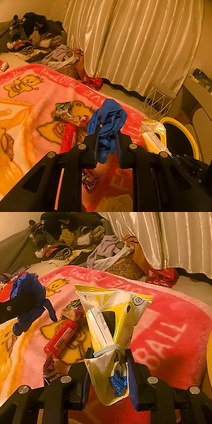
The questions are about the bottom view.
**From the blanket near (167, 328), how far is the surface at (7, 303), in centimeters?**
About 26.4 centimeters.

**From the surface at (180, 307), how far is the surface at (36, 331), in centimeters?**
About 35.7 centimeters.

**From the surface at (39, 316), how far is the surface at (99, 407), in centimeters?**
About 14.5 centimeters.

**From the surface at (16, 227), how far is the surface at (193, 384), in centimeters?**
About 260.4 centimeters.

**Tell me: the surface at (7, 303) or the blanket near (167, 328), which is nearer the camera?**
The surface at (7, 303) is nearer the lens.

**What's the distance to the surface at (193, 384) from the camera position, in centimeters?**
The camera is 16.9 centimeters from the surface at (193, 384).

